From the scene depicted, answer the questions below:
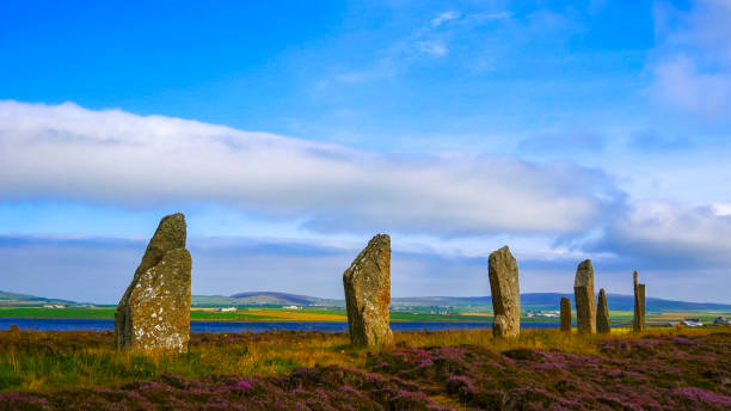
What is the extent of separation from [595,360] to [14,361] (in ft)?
58.7

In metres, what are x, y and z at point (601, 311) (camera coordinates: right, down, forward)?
(14.01, 6.28, 33.84)

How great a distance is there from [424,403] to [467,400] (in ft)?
5.87

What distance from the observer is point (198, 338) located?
26969 millimetres

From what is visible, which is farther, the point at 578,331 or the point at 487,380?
the point at 578,331

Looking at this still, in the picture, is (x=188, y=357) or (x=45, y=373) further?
(x=188, y=357)

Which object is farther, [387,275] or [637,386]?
[387,275]

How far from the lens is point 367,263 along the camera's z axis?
19516mm

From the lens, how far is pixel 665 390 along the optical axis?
53.5ft

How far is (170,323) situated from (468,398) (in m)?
8.03

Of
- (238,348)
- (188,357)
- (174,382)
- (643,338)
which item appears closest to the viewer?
(174,382)

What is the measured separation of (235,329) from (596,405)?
42540 mm

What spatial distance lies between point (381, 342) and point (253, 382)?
753 centimetres

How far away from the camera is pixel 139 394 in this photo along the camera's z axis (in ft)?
33.8

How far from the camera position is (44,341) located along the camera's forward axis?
20406 mm

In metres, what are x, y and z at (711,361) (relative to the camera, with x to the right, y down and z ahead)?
(13.29, 5.99, 21.89)

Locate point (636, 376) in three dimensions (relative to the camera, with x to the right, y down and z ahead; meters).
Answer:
(8.41, 5.33, 17.70)

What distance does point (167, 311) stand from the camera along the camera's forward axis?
15.3 metres

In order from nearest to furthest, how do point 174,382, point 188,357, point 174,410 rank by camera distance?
1. point 174,410
2. point 174,382
3. point 188,357

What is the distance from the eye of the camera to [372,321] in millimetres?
18891

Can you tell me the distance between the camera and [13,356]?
13.8 metres

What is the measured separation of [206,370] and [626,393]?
1123cm

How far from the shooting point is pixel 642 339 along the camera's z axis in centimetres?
2781
